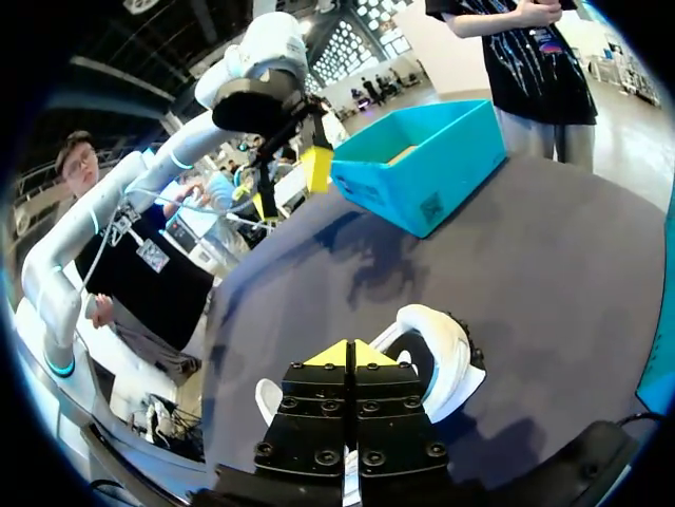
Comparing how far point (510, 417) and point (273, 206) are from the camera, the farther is point (273, 206).
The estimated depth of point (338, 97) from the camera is 529.5 cm.
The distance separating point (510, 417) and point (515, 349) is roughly 7.5 cm.
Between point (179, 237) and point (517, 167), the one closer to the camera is point (517, 167).
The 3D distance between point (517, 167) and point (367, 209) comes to 36.5 cm.
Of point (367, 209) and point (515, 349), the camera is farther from point (367, 209).
